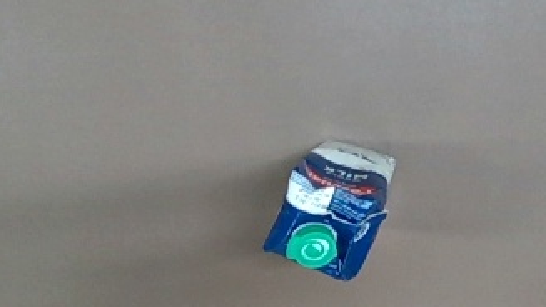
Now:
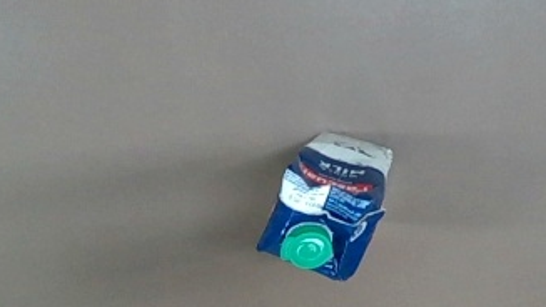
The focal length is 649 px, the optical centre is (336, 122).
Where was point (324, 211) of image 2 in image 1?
[329, 211]
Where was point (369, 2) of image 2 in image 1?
[373, 14]
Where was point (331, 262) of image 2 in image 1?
[335, 262]
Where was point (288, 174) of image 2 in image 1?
[294, 176]
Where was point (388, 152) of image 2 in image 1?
[390, 160]
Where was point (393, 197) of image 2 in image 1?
[395, 203]
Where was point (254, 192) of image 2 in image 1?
[260, 198]
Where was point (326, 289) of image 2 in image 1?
[330, 290]
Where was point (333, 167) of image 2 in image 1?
[337, 172]
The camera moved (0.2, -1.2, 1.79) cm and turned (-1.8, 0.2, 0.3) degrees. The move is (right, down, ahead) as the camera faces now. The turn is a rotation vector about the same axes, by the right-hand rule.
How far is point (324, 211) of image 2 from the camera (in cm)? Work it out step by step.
Same point in image 1: (329, 211)
Lens distortion: small
Without the rotation = (329, 211) rotated by (1.8, -0.2, -0.3) degrees = (327, 190)
Parallax in y = 190 − 211 = -21 px
Pixels from centre = 190 − 122 = 68 px
Depth = (focal length × move down − pixels from centre × move ahead) ÷ parallax = (649 × (-1.2) − 68 × 1.79) ÷ (-21) = (-778.8 − 121.72) ÷ (-21) = -900.52 ÷ (-21) = 42.9 cm
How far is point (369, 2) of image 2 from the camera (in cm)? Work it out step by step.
Same point in image 1: (373, 14)
Lens distortion: small
Without the rotation = (373, 14) rotated by (1.8, -0.2, -0.3) degrees = (370, -7)
Parallax in y = -7 − 2 = -9 px, too small to triangulate
Depth ≈ 61.0 cm
